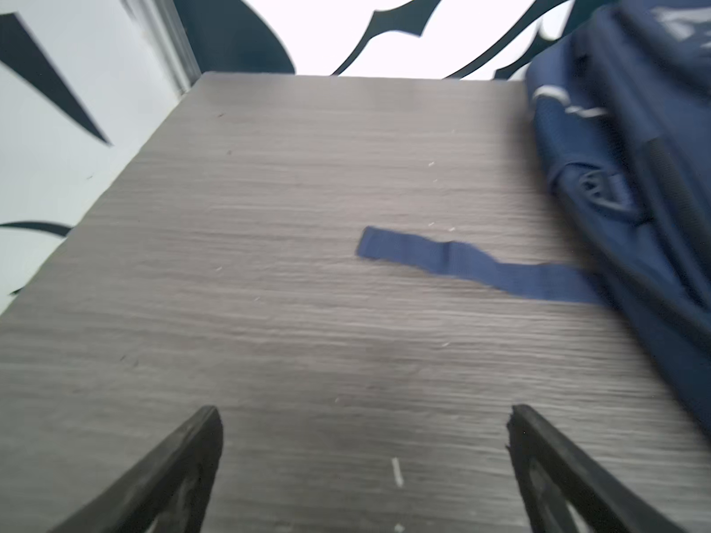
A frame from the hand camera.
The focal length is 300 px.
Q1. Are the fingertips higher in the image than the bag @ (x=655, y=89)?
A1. No

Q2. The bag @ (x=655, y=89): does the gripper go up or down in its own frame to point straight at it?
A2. Up

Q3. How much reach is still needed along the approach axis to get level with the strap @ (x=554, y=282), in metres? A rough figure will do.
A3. 0.10 metres

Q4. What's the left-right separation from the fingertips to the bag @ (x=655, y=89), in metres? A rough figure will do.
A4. 0.20 metres to the right

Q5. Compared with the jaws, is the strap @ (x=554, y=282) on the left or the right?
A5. Right

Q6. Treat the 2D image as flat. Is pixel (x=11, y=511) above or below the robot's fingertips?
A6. Below

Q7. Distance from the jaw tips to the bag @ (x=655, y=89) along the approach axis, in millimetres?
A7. 165 millimetres

